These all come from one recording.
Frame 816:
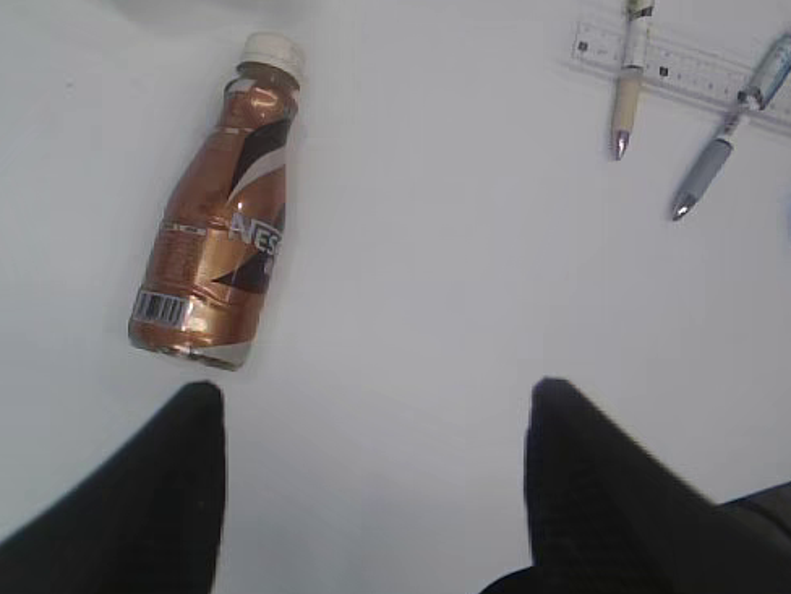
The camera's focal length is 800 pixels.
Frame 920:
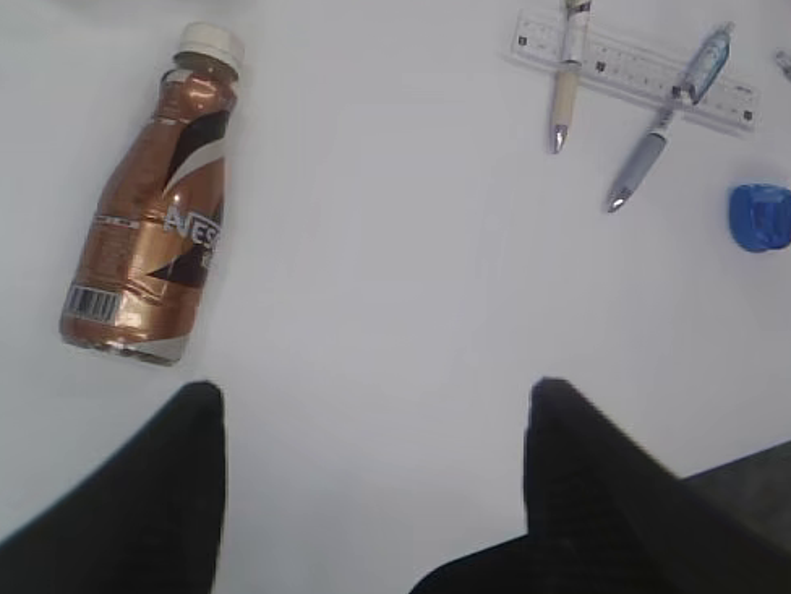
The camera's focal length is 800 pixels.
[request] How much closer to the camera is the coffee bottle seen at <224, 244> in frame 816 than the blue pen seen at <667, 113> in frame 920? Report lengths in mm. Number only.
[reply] 123
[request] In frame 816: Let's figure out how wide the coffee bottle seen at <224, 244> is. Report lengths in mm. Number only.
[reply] 53
